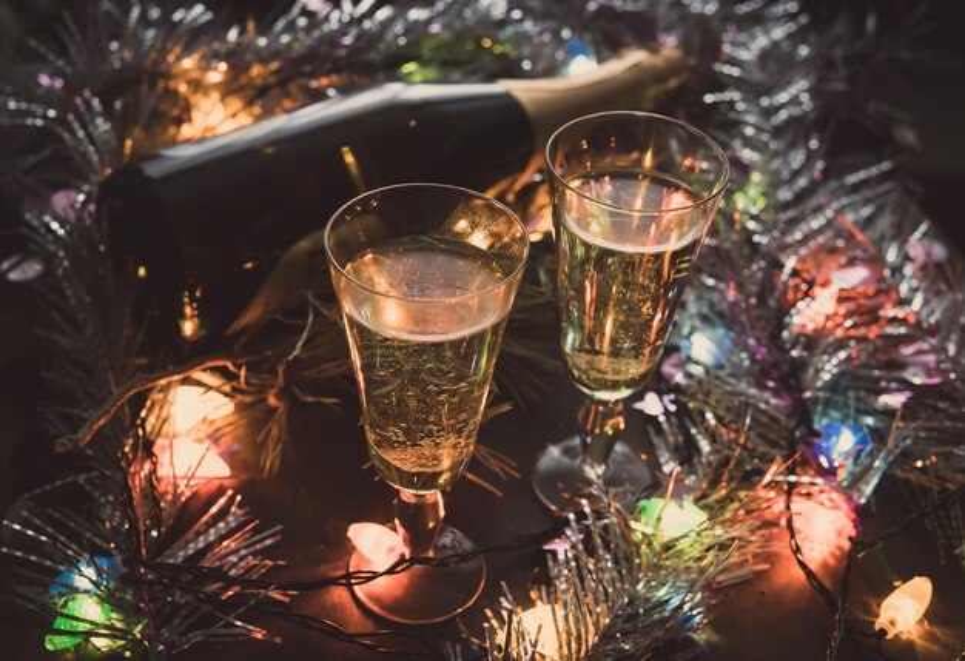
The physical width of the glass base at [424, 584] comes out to 5.1 centimeters.
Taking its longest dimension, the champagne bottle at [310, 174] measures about 26.1 centimeters.
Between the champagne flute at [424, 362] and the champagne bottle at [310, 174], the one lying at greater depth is the champagne bottle.
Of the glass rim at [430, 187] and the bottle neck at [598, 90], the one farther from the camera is the bottle neck.
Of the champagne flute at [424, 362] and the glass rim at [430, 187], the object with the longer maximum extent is the champagne flute.
